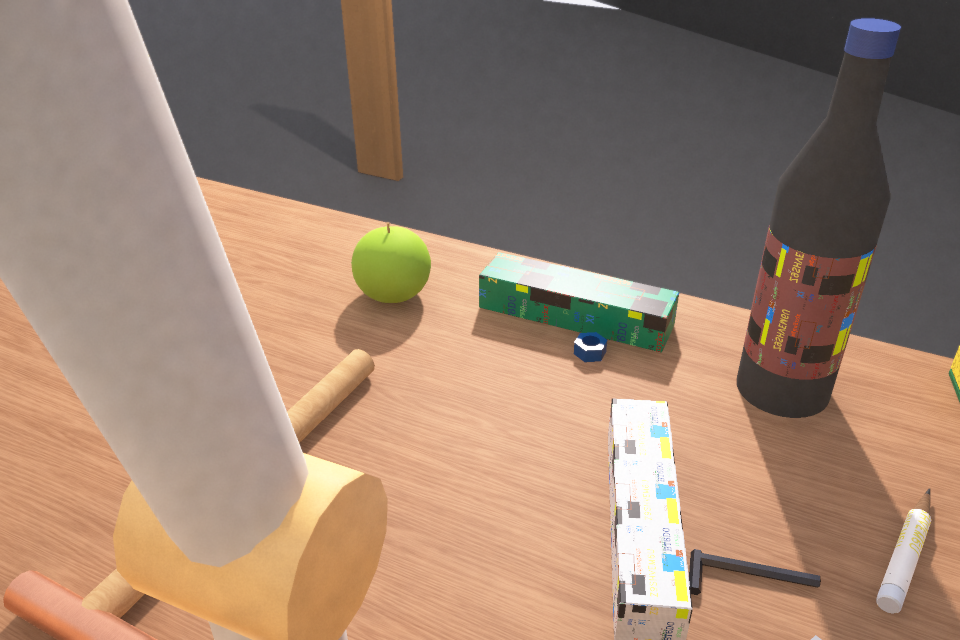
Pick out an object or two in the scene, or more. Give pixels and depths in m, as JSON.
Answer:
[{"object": "nut", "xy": [590, 347], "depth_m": 0.738}]

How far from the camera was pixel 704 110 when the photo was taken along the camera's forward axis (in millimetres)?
3720

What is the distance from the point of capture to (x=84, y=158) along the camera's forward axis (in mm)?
196

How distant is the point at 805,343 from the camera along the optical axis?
25.14 inches

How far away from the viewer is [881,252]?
2705 mm

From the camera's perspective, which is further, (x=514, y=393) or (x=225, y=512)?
(x=514, y=393)

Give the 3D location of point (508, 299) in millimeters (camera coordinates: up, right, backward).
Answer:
(19, 27, -793)

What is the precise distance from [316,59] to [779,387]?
4080 millimetres

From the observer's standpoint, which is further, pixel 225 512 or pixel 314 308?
pixel 314 308

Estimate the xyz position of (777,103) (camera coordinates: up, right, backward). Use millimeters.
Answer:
(973, 1337, -3781)

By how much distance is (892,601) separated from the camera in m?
0.52

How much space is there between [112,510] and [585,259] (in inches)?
86.22

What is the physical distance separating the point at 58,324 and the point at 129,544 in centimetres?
13.7

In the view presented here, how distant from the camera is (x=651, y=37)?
15.098 feet

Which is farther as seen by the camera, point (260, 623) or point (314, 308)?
point (314, 308)

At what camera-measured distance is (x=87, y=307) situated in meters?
0.22

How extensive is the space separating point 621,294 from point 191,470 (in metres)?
0.54

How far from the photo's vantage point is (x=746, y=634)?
1.702ft
